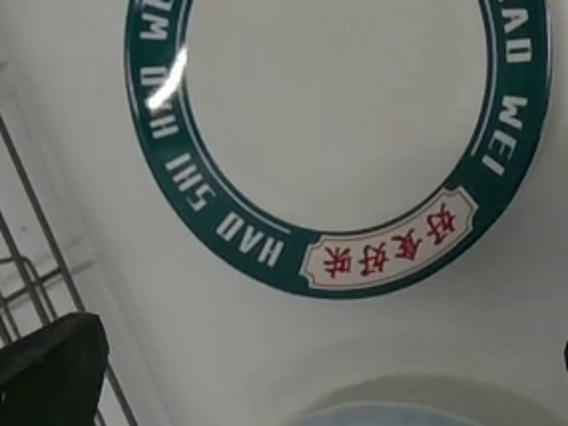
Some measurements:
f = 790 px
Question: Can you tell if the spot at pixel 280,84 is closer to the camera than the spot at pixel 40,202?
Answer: Yes.

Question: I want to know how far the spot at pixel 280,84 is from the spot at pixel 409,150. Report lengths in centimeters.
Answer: 6.1 centimeters.

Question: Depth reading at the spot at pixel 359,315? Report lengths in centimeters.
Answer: 31.8 centimeters.

